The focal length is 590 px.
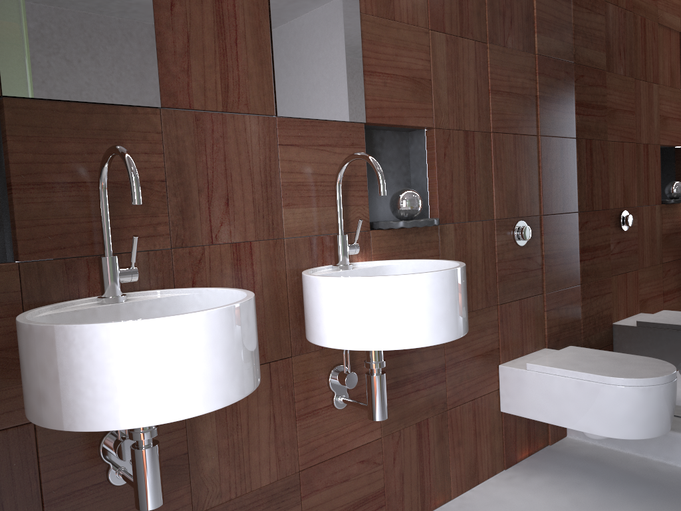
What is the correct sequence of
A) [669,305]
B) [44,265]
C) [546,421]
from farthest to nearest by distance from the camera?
[669,305] > [546,421] > [44,265]

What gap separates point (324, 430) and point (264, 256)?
0.53 metres

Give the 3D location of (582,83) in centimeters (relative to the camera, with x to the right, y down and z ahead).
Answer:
(103, -73, 250)

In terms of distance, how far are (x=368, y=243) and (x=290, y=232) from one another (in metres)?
0.29

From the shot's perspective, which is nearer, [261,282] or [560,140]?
[261,282]

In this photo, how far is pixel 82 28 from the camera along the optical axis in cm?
121

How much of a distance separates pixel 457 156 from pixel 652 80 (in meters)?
0.91

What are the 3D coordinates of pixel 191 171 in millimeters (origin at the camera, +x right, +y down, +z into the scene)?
(-348, -196, 1381)

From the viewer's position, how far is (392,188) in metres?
1.99

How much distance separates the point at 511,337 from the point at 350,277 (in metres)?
1.15

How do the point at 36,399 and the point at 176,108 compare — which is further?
the point at 176,108

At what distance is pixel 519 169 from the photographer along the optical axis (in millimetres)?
2266

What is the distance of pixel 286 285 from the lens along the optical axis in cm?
157

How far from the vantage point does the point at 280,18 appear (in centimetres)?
153

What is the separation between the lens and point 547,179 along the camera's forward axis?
2391 mm

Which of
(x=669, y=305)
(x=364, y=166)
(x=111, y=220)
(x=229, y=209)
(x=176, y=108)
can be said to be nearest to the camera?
(x=111, y=220)

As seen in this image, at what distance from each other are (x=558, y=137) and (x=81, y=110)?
1.89 m

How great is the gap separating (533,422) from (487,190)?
0.96 m

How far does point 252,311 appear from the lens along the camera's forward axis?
1076mm

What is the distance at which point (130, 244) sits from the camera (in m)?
1.29

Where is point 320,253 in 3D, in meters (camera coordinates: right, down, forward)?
(-0.06, -0.01, 1.64)

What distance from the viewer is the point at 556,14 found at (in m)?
2.41

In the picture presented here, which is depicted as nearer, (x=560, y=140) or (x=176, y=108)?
(x=176, y=108)
